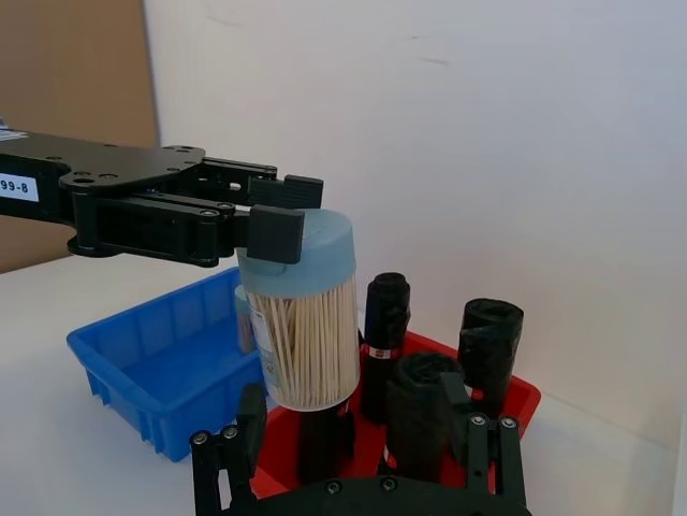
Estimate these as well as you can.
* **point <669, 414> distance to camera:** 422 mm
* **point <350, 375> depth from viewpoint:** 194 mm
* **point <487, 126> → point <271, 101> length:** 334 mm
